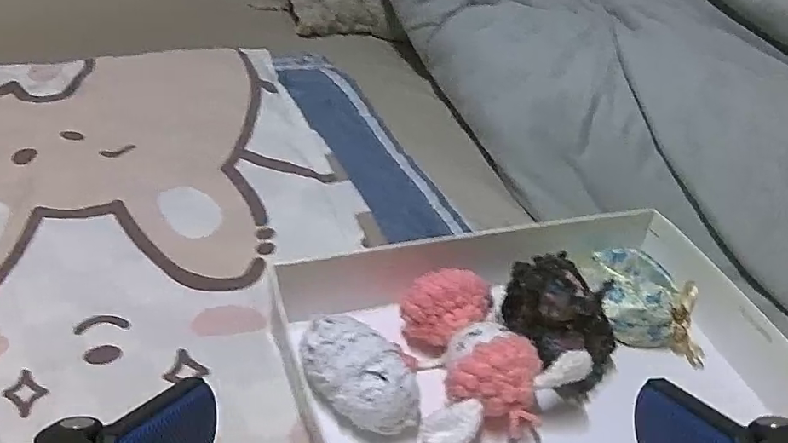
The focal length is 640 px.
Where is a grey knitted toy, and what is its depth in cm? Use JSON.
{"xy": [359, 377], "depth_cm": 33.2}
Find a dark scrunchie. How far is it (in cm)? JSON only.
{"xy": [555, 309], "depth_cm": 37.8}
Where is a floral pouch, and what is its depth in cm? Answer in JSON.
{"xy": [635, 304], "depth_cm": 42.5}
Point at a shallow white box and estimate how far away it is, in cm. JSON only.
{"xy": [750, 337], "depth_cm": 42.3}
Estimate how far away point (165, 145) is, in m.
0.52
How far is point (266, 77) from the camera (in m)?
0.63
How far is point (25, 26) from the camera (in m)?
0.66
